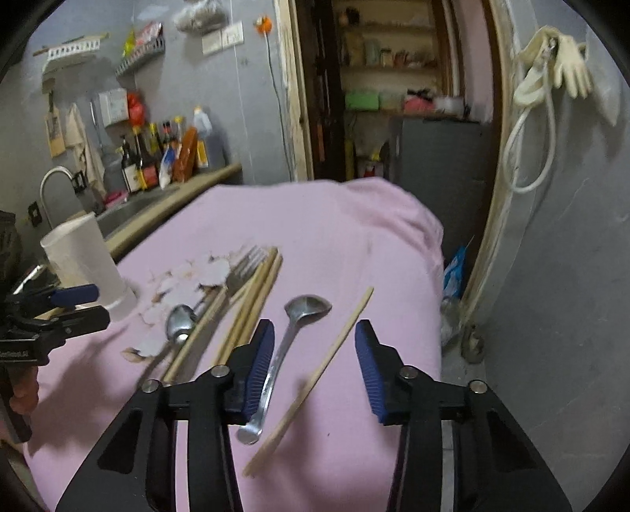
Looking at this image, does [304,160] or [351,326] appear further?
[304,160]

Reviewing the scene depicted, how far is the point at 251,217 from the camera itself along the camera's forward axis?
0.400 metres

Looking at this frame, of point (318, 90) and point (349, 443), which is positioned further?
point (318, 90)

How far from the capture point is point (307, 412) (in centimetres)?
14.5

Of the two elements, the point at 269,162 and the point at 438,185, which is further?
the point at 438,185

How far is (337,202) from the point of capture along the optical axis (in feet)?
1.292

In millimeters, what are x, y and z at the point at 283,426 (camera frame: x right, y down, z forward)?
(-20, 111, 137)

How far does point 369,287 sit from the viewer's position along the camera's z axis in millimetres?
234

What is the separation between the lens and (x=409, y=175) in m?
1.010

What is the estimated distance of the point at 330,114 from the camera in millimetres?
1310

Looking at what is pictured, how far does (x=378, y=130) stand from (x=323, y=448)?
2083 millimetres

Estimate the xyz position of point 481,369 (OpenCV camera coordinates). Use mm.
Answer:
(744, 467, 796)

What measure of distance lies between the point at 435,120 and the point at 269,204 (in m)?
0.895

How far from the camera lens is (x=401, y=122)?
90.5 centimetres

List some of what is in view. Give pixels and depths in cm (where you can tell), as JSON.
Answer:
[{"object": "soup spoon", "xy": [291, 335], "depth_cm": 20.3}, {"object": "hose", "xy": [552, 125]}, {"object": "sink tap", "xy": [42, 185]}, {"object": "cup", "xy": [87, 264]}]

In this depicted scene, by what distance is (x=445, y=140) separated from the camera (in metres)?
0.859

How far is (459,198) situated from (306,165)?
767mm

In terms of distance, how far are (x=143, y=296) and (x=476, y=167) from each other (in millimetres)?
1278
